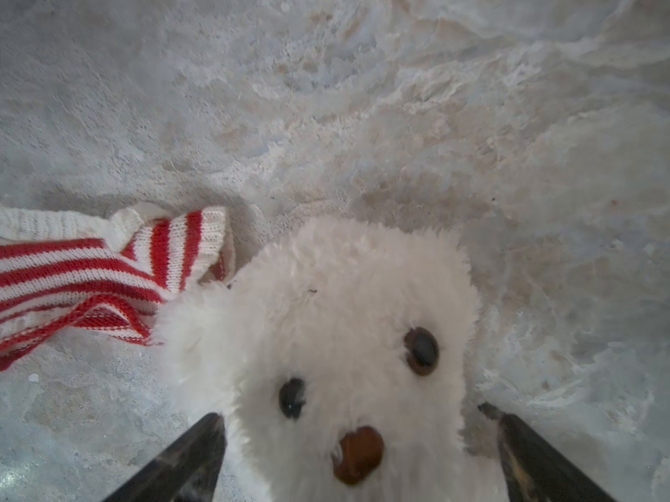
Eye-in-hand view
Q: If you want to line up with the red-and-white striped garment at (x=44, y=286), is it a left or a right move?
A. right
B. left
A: B
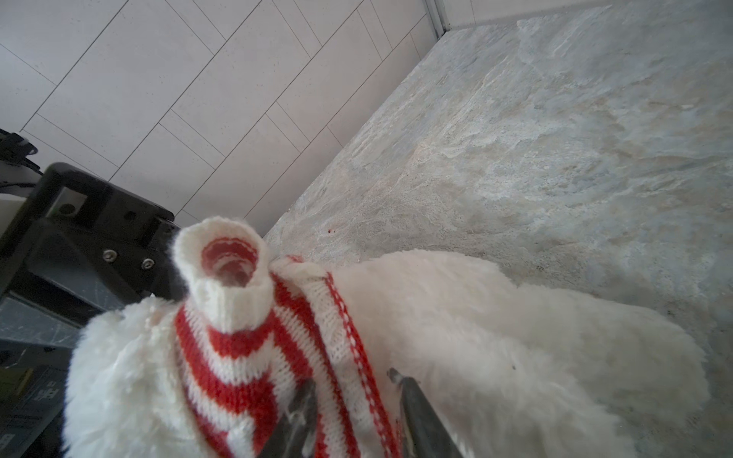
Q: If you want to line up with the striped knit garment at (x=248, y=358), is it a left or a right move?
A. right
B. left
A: B
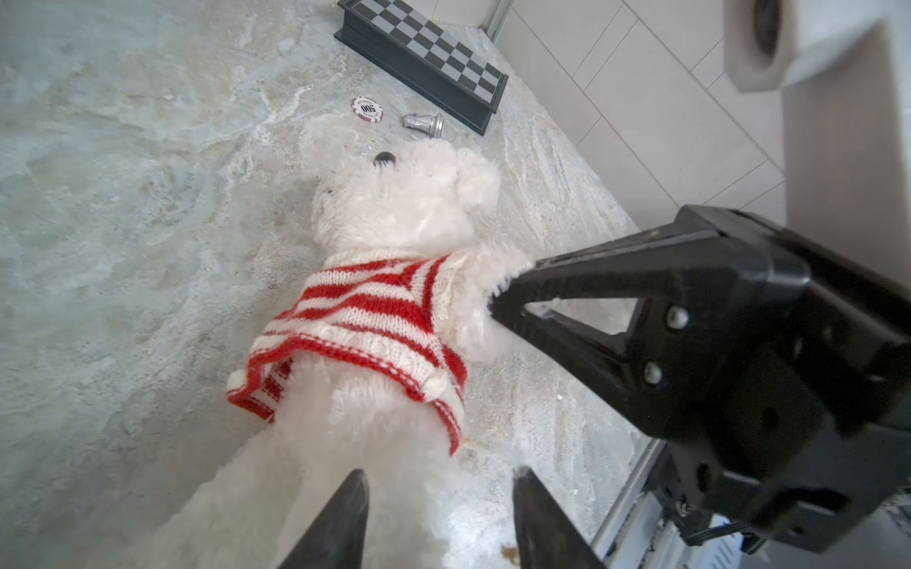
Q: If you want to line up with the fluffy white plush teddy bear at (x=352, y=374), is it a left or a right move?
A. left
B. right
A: A
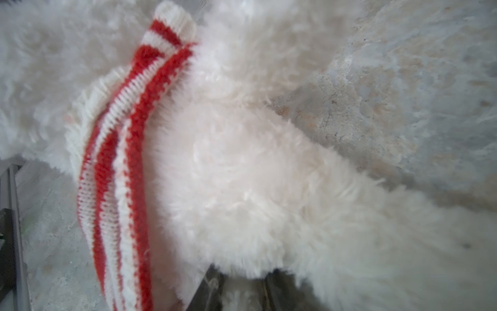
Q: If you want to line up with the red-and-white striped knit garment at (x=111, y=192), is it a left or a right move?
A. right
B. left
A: B
